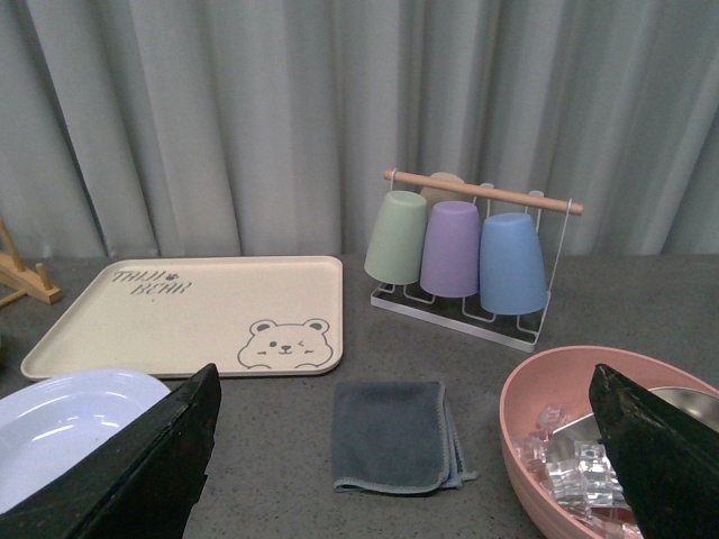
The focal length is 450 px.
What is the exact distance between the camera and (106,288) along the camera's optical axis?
689 millimetres

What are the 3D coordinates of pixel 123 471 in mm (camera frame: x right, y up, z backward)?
(-36, -30, -67)

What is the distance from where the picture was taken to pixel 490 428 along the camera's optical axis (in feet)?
1.493

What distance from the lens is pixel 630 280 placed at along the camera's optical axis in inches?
28.24

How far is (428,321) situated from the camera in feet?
2.022

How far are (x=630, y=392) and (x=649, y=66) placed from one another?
752 millimetres

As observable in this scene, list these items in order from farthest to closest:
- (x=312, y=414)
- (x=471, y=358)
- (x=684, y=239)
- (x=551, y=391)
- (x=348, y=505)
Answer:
(x=684, y=239)
(x=471, y=358)
(x=312, y=414)
(x=551, y=391)
(x=348, y=505)

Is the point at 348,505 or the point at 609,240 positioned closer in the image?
the point at 348,505

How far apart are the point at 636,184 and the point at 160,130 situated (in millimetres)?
776

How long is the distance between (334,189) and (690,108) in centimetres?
56.2

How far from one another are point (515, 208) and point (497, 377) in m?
0.219

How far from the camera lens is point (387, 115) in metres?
0.679

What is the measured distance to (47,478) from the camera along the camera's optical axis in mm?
400

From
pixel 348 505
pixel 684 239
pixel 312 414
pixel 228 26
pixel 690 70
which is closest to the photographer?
pixel 348 505

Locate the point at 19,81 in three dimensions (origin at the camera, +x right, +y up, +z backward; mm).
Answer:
(-475, 270, -618)

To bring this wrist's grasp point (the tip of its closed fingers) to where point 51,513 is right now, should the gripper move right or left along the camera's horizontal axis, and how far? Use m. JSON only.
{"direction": "left", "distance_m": 0.049}

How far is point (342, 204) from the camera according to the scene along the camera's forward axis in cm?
77.7

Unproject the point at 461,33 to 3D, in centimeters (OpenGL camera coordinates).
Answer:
(14.4, 34.5, -63.3)

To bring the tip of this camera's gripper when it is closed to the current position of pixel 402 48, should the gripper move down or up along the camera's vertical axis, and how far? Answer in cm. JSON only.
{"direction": "up", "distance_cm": 34.5}

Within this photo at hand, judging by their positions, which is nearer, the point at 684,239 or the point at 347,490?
the point at 347,490

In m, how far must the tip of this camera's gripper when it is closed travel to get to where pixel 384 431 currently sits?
0.367

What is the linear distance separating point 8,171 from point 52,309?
0.780 feet

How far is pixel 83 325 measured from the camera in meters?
0.610

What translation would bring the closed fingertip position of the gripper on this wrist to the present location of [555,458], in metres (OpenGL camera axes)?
(0.158, -0.133, -0.276)

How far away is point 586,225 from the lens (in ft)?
2.529

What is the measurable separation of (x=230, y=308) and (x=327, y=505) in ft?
1.116

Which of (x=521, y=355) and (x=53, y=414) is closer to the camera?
(x=53, y=414)
